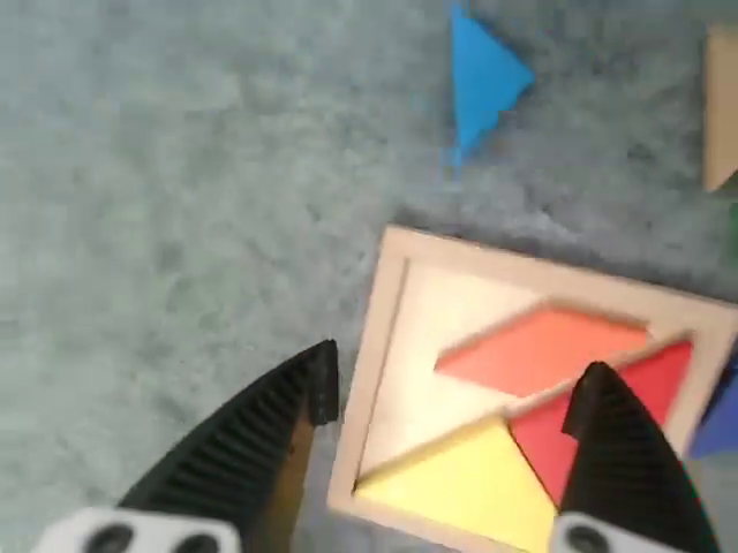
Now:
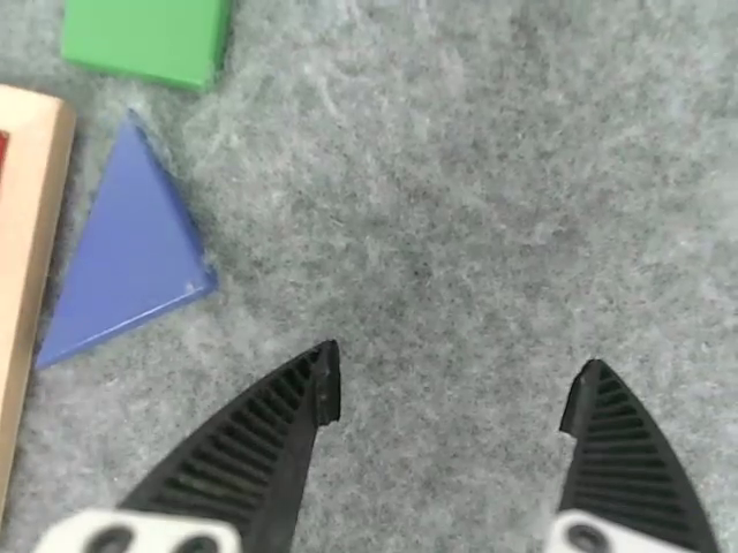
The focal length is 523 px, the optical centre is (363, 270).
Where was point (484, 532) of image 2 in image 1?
out of view
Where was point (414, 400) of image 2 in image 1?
out of view
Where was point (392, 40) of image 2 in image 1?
out of view
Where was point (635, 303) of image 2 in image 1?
out of view
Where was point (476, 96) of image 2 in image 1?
out of view
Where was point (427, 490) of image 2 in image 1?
out of view
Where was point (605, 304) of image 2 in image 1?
out of view
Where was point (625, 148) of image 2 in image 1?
out of view
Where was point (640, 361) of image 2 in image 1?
out of view
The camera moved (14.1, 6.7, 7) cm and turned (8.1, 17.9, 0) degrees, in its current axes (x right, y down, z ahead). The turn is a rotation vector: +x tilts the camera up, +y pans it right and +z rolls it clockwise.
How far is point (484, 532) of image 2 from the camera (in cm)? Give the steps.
In image 1: out of view, so can't triangulate
Depth ≈ 15.0 cm
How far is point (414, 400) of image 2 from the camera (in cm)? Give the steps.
In image 1: out of view, so can't triangulate
Depth ≈ 14.8 cm
